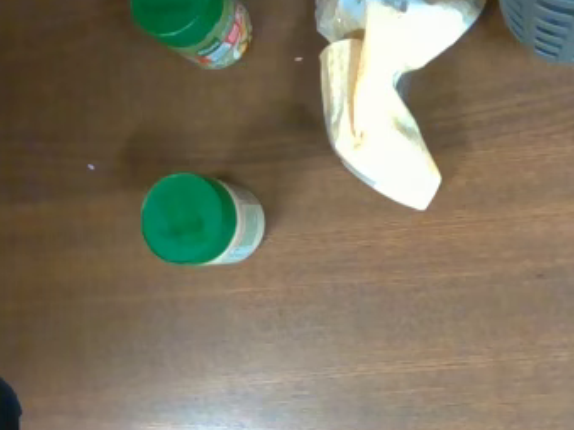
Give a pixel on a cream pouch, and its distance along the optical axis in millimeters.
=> column 381, row 104, 376 mm
